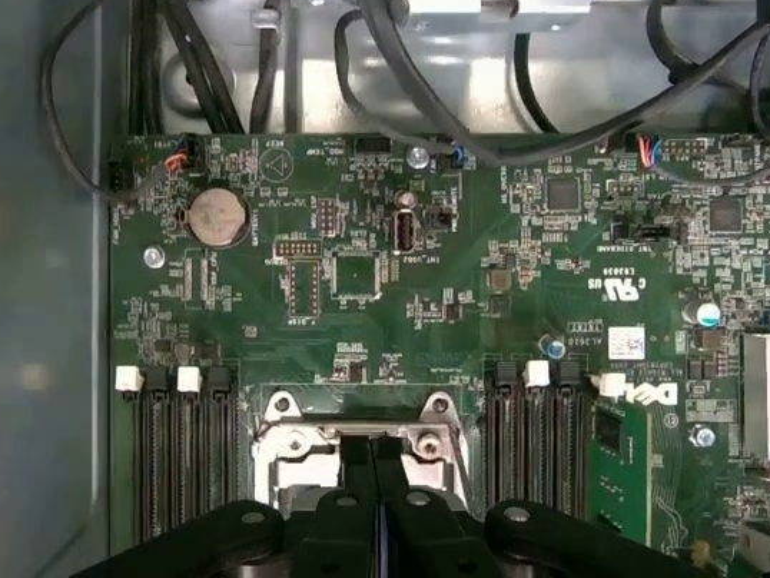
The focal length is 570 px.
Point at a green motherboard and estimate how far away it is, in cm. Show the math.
Pixel: (361, 276)
Opposite edges: (112, 339), (745, 361)
Size in pixels = √((745 − 112)² + (361 − 339)²) = 633 px
Physical size ≈ 22.6 cm
Depth = focal length × physical size ÷ size in pixels = 570 × 22.6 ÷ 633 = 20.4 cm
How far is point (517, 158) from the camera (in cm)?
19.0
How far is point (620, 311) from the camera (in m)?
0.20
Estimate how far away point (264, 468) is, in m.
0.20
